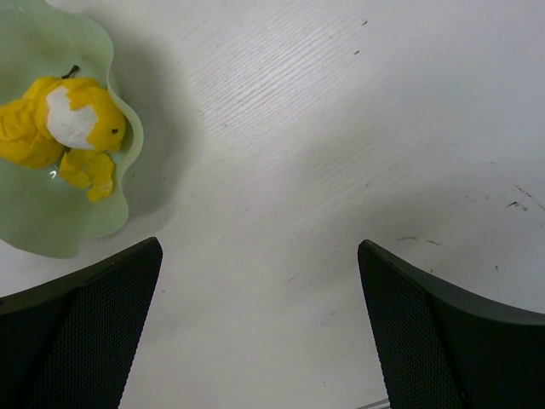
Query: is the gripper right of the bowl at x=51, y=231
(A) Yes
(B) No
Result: A
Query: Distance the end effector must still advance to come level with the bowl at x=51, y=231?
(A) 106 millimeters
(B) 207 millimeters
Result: A
